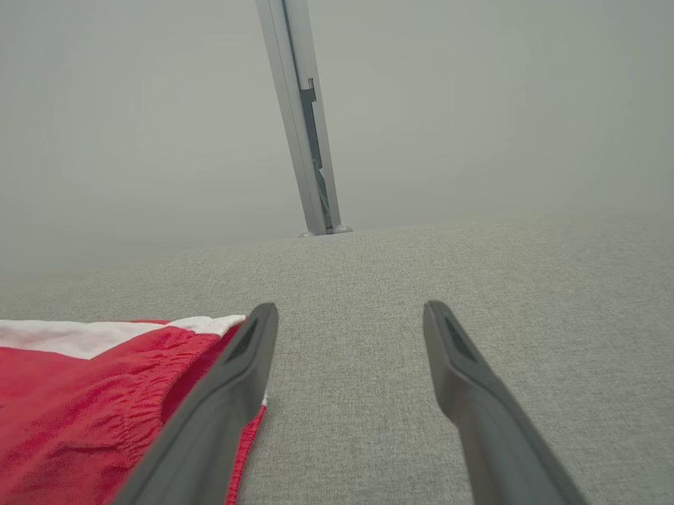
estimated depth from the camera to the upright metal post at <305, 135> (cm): 64.4
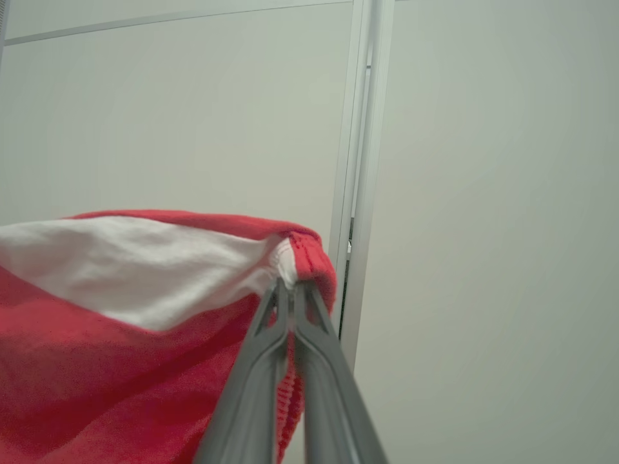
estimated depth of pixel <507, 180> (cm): 55.1
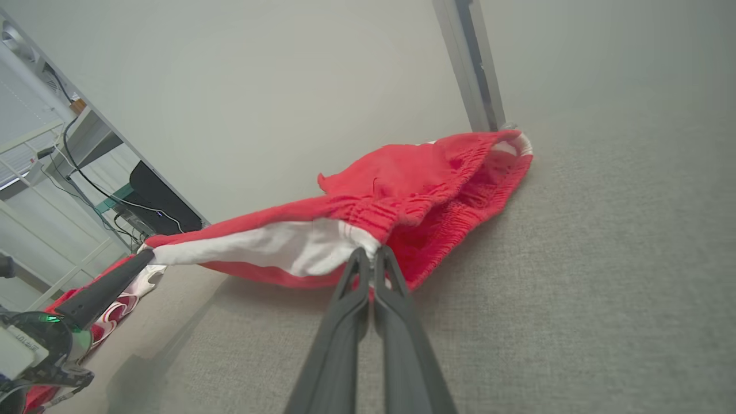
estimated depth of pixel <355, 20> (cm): 51.7
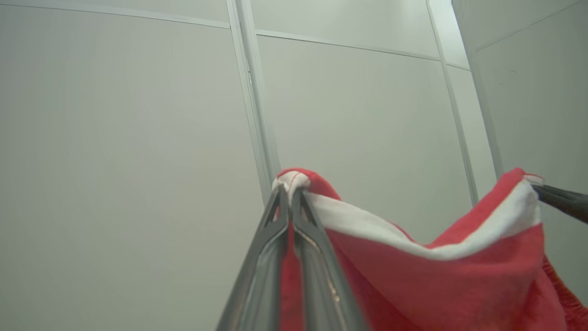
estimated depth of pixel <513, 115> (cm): 78.4
